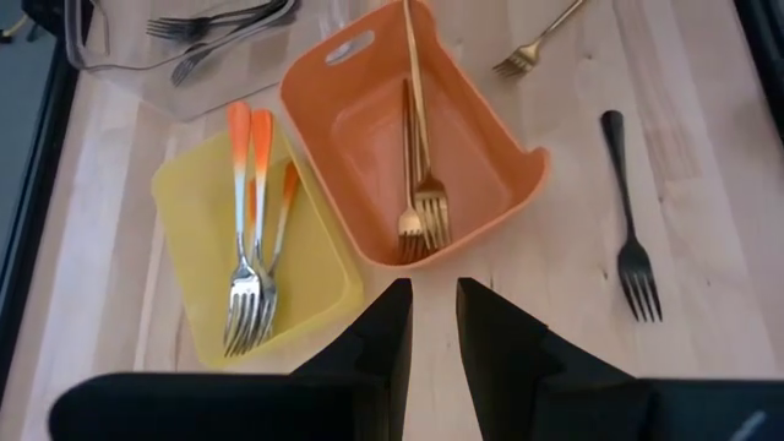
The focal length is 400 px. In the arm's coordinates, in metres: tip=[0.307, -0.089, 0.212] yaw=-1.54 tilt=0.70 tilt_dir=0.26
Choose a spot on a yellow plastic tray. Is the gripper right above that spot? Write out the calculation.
Yellow plastic tray: at (184, 233)
Where the gripper would land: (461, 336)
Gap right in the picture ~ -0.233 m
Gap up in the picture ~ 0.086 m
Picture right, in the arm's axes = (cos(yaw), sin(yaw)) = (cos(-1.54), sin(-1.54)) = (0.031, -1.000)
Picture up, in the arm's axes = (-sin(yaw), cos(yaw)) = (1.000, 0.031)
Move = gap right * picture right + gap up * picture up = -0.233 * (0.031, -1.000) + 0.086 * (1.000, 0.031) = (0.079, 0.236) m
Target = tip + move = (0.307, -0.089) + (0.079, 0.236) = (0.386, 0.147) m
Length of the move = sqrt(0.079**2 + 0.236**2) = 0.249 m
Lined up (within 0.02 m)? 0.249 >= 0.02, so no
